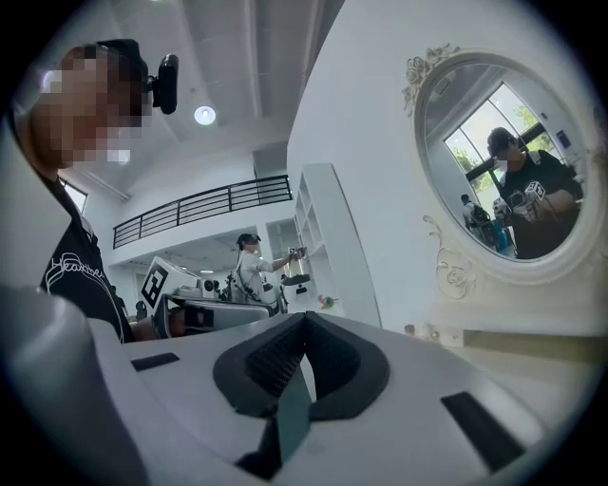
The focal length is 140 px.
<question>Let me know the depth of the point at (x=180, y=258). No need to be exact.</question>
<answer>346 cm</answer>
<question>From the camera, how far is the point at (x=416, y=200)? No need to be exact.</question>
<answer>46 cm</answer>
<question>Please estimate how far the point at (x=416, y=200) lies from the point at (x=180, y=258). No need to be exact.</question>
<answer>515 cm</answer>
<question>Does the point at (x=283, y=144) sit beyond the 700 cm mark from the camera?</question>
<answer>no</answer>
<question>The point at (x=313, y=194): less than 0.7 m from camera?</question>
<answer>no</answer>
